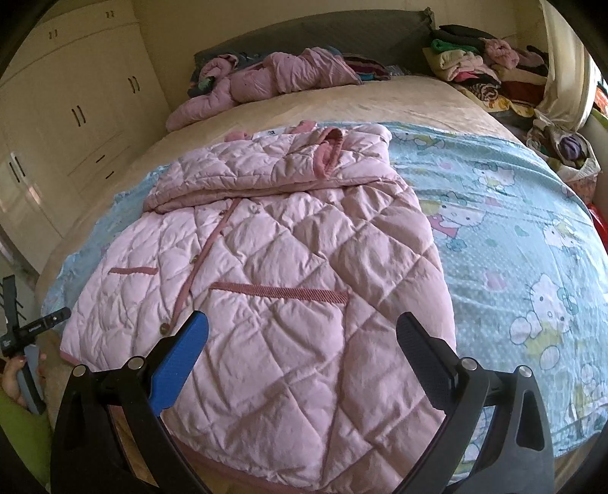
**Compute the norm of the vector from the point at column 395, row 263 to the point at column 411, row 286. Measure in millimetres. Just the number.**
27

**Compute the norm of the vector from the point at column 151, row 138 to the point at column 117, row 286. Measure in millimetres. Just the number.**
2618

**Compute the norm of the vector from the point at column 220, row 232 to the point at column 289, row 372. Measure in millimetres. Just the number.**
209

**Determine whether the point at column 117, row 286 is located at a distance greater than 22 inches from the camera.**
no

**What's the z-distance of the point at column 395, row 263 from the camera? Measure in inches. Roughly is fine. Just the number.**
8

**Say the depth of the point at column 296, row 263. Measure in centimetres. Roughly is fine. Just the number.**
22

